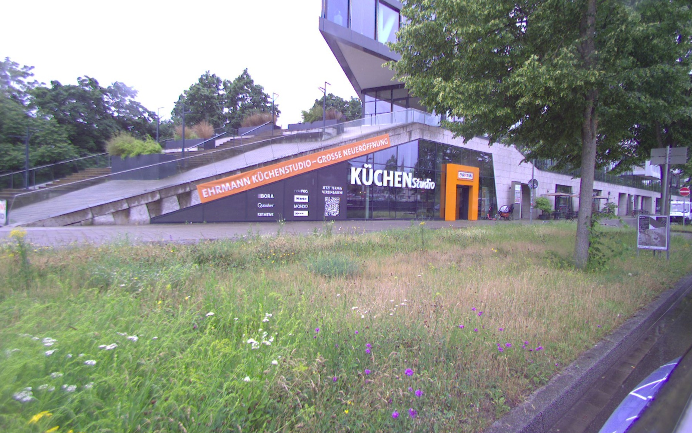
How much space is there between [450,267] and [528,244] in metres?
6.17

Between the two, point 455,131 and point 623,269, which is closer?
point 623,269

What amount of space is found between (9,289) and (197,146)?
21.0 metres

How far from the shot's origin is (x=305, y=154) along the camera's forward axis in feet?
63.1

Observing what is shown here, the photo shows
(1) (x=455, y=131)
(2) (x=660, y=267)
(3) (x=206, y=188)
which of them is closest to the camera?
(2) (x=660, y=267)

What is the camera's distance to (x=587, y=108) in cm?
714

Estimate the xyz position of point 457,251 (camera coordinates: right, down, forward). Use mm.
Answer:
(2791, 835, 9287)

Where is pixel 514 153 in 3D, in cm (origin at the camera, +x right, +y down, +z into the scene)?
(1537, -550, 3377)

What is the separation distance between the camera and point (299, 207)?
19.3 metres

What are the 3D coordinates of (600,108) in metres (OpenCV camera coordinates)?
(5.04, -2.05, 7.29)

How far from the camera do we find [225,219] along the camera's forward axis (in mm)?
16900

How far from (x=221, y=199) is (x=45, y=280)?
11.9 metres

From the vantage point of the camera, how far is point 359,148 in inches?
846

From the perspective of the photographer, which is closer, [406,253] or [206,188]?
[406,253]

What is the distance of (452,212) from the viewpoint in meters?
26.8

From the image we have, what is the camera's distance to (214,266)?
620cm

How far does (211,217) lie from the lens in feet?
54.3

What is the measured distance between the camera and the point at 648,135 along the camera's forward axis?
1469cm

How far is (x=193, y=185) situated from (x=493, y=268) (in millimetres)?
13266

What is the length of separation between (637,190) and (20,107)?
291ft

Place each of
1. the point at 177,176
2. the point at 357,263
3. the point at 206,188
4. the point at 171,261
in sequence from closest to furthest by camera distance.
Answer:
the point at 171,261
the point at 357,263
the point at 206,188
the point at 177,176

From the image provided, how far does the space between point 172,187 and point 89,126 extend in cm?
3528

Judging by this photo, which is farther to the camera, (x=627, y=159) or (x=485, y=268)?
(x=627, y=159)
